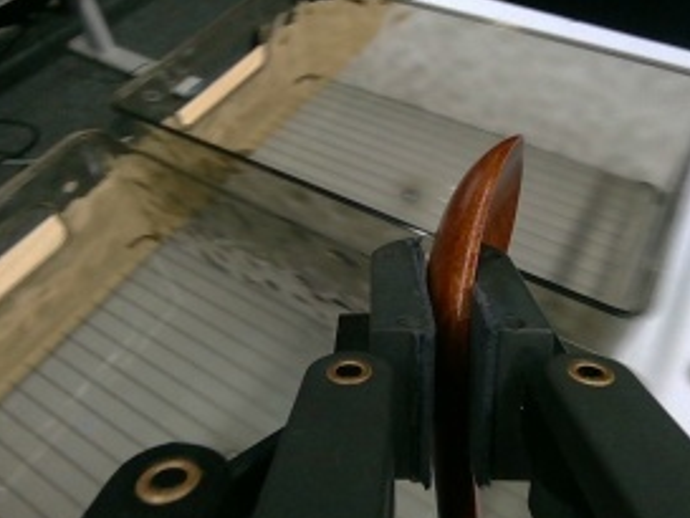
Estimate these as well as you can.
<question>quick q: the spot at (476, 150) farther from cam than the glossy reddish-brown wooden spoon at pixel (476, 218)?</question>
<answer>Yep</answer>
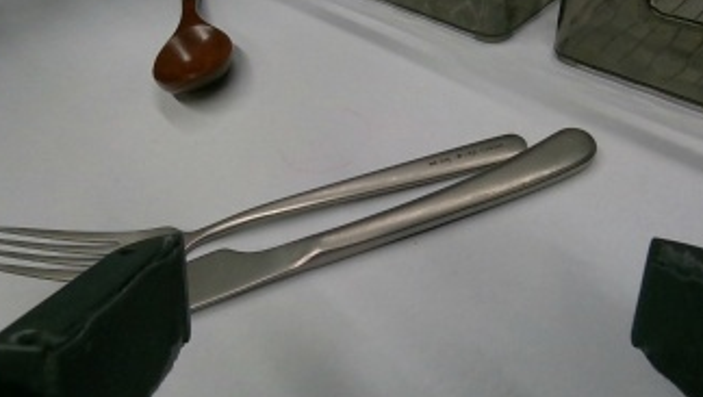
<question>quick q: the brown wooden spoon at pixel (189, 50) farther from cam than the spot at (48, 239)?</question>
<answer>Yep</answer>
